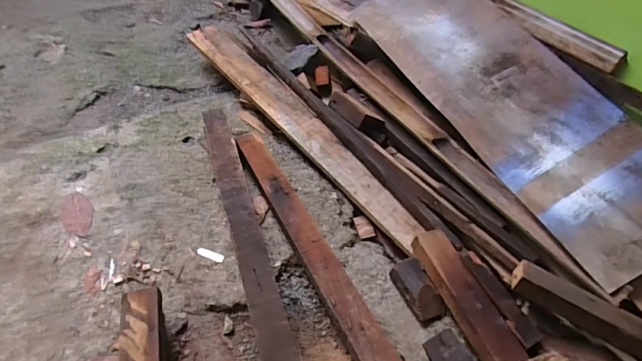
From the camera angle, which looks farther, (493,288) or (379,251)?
(379,251)

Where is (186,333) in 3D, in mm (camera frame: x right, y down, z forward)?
(-255, 291, 840)

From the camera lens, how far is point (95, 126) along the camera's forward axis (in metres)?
1.21

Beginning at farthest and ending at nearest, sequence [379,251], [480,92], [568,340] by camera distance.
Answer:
[480,92] → [379,251] → [568,340]

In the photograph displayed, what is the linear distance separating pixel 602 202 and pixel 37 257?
1.15 meters

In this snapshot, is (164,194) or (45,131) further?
(45,131)

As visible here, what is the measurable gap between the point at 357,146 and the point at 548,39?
541mm

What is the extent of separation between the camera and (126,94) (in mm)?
1301

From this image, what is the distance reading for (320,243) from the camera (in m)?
0.89

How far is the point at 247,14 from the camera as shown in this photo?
1.52m

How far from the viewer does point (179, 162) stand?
1093 mm

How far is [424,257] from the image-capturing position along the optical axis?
86.4 centimetres

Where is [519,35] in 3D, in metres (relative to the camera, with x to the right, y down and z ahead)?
(0.471, -0.343, 1.047)

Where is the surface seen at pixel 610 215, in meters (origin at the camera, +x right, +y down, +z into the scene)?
(0.556, 0.066, 0.847)

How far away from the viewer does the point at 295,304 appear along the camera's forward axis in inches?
34.83

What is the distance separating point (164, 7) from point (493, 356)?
1.50 metres

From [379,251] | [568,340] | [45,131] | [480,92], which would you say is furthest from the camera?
[45,131]

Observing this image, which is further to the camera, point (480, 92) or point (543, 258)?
point (480, 92)

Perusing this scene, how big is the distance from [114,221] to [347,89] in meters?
0.69

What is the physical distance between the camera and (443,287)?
824mm

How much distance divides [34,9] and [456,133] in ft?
5.04

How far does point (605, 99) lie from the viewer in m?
0.92

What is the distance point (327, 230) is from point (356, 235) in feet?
0.22
